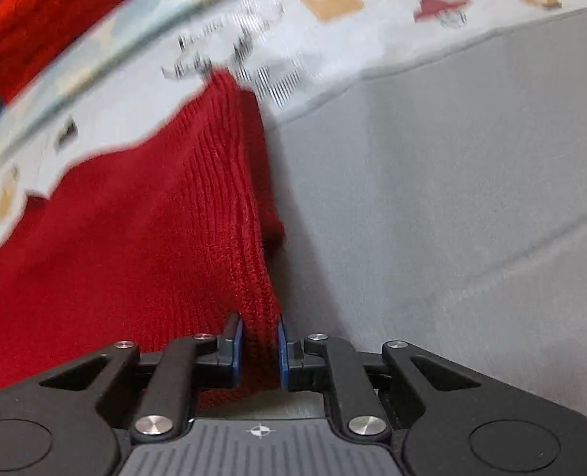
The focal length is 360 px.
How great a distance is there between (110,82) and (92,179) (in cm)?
26.8

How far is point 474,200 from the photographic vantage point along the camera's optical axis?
221 mm

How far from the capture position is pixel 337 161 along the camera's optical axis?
27.0 centimetres

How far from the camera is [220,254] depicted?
189 millimetres

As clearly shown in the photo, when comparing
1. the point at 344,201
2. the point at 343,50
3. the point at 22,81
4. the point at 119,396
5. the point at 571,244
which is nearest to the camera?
the point at 119,396

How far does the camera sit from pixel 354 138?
275mm

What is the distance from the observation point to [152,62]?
0.466 meters

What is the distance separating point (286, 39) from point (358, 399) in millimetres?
397

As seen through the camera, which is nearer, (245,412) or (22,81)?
(245,412)

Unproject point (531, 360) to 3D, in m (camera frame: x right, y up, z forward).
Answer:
(0.139, -0.070, 0.168)

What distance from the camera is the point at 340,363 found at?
8.5 centimetres

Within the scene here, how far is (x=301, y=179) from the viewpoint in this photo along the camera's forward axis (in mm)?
275

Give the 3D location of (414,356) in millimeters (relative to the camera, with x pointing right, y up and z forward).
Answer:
(32, -30, 86)

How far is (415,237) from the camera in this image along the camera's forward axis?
22.5cm

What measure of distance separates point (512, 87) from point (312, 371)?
285 millimetres

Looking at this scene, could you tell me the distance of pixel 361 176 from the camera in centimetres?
25.8

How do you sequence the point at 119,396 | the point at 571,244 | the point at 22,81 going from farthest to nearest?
1. the point at 22,81
2. the point at 571,244
3. the point at 119,396

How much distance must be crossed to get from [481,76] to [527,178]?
10.7cm

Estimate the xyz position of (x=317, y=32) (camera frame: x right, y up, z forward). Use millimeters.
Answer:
(30, 227, 354)

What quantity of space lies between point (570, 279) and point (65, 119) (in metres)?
0.697

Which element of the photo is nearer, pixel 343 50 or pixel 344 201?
pixel 344 201

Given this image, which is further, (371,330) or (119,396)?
(371,330)

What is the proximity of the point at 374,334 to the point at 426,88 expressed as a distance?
204 mm
